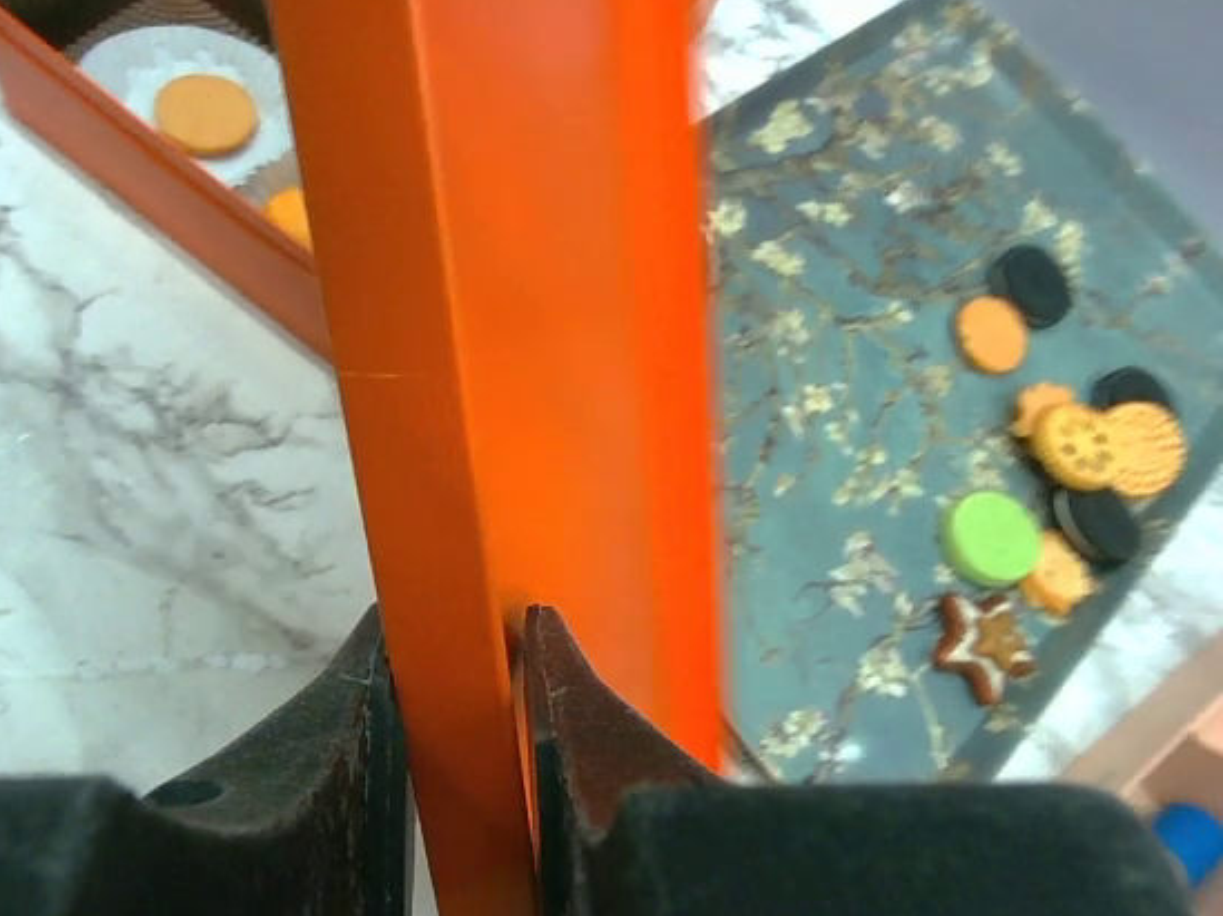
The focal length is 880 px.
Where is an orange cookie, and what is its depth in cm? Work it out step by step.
Position in the image: (206, 112)
Endpoints: (154, 115), (257, 115)
Size in pixels = 257 - 154 = 103 px
Real size ≈ 4.2 cm
Distance from the camera = focal length · real size / size in pixels = 880 · 4.2 / 103 = 35.9 cm
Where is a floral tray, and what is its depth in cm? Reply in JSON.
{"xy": [918, 150], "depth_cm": 49.0}
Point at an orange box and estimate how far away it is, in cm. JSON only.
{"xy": [132, 152], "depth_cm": 32.4}
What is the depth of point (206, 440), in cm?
34.0
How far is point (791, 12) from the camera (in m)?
0.51
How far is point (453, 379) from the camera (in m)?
0.09
